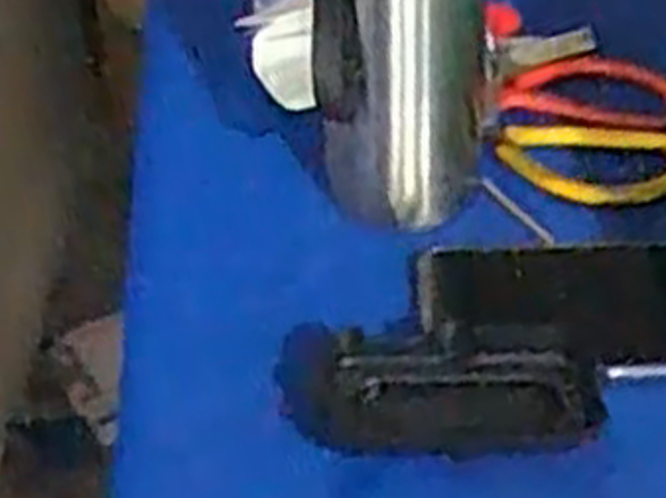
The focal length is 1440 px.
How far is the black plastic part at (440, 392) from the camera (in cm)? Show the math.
Edges: (280, 386), (602, 398)
Physical size ≈ 12.9 cm
Apparent size = √((602 - 280)² + (398 - 386)²) = 322 px
Distance = focal length · physical size / apparent size = 1440 · 12.9 / 322 = 57.7 cm
